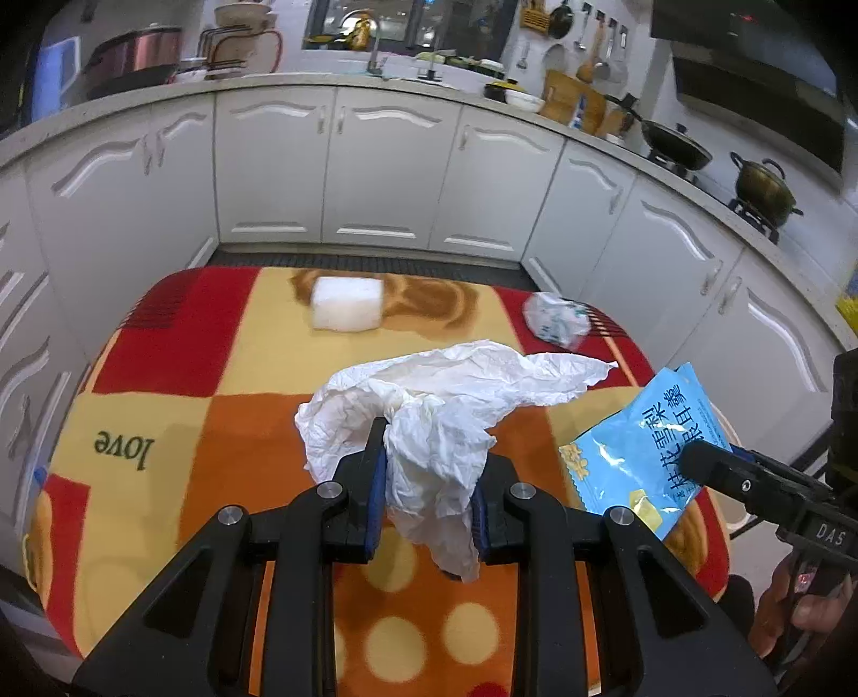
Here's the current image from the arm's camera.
Destination is the crumpled white tissue. Moving the white foam block at pixel (347, 310) there: closer to the camera or farther from the camera? Closer.
Does the white foam block at pixel (347, 310) measure over 1.6 inches across? (Y/N) Y.
